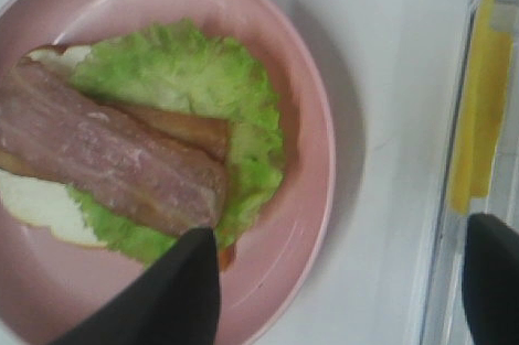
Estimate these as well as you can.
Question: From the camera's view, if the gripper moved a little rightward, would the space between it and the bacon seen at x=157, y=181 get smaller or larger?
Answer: larger

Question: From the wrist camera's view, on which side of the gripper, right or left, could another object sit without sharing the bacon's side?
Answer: right

